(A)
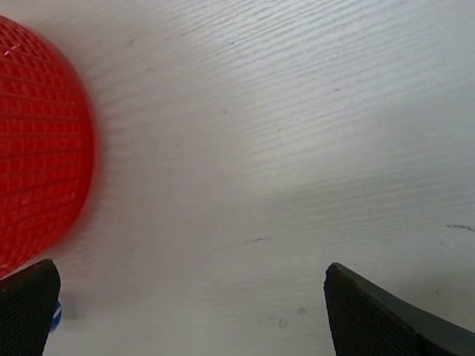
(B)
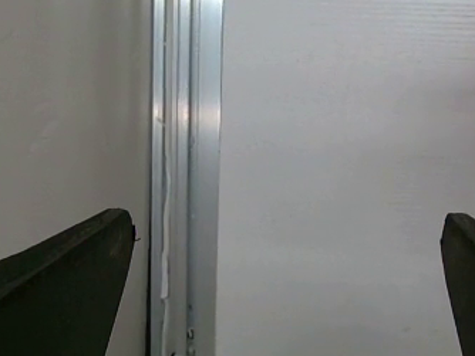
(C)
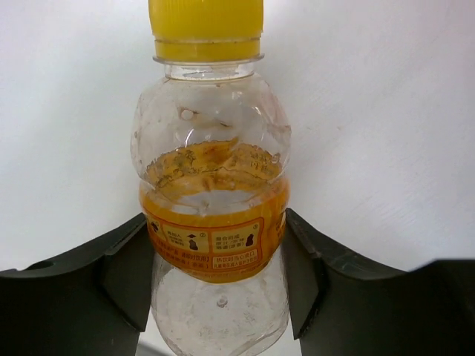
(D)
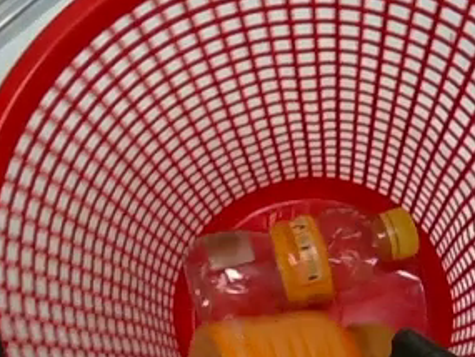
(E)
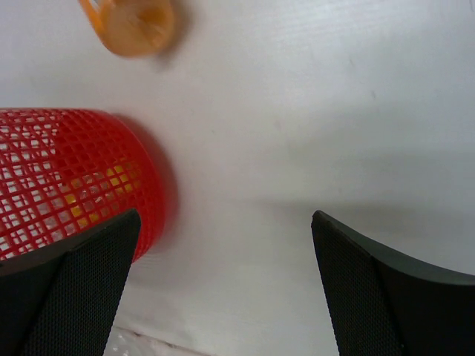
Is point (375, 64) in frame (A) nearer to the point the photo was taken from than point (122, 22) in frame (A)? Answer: yes
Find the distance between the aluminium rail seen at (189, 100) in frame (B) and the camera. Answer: Estimated at 47.4 cm.
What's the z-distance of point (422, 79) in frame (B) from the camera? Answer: 38.6 cm or so.
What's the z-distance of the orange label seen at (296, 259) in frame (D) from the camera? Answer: Around 39.2 cm.
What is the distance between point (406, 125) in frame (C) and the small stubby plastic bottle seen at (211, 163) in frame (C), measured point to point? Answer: About 18.5 cm.
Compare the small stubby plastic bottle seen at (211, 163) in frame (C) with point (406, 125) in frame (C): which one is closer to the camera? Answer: The small stubby plastic bottle seen at (211, 163) in frame (C).
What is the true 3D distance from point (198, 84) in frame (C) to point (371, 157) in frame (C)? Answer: About 17.7 cm apart.
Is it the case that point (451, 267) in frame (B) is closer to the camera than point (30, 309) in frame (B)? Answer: no
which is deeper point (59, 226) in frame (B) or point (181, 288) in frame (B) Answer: Point (181, 288) in frame (B) is more distant.
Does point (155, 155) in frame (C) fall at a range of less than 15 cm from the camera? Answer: yes
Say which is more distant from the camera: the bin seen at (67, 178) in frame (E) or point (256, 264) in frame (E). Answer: Point (256, 264) in frame (E), I'd say.
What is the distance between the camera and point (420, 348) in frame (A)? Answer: I'd estimate 8.1 cm.
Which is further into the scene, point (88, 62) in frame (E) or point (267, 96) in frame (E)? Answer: That would be point (88, 62) in frame (E).
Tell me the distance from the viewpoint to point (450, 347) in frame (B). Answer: 40.0 cm.
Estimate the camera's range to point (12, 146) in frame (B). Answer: Roughly 35.8 cm from the viewpoint.
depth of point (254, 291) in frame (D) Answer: Roughly 40.0 cm.
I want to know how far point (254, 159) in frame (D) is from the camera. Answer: Looks like 42.3 cm.
